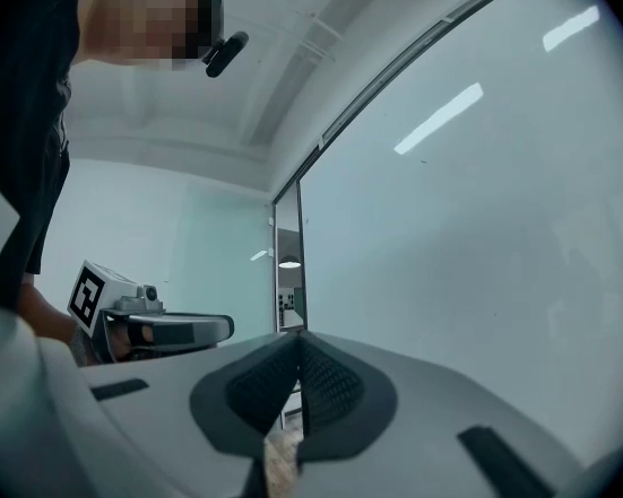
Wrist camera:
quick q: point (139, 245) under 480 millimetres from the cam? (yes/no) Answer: No
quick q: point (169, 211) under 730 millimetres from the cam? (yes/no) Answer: No
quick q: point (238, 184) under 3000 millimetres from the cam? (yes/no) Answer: Yes
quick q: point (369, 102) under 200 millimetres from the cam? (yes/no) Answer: No
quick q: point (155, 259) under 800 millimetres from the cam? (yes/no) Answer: No
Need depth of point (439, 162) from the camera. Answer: 233 millimetres
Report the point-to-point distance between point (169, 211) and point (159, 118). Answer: 1574 millimetres
